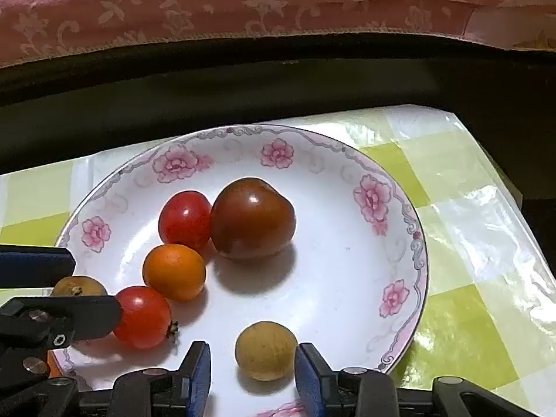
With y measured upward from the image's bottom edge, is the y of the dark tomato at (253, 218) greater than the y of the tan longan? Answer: yes
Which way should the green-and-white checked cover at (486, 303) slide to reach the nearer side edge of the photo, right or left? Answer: right
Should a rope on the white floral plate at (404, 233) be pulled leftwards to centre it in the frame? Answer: yes
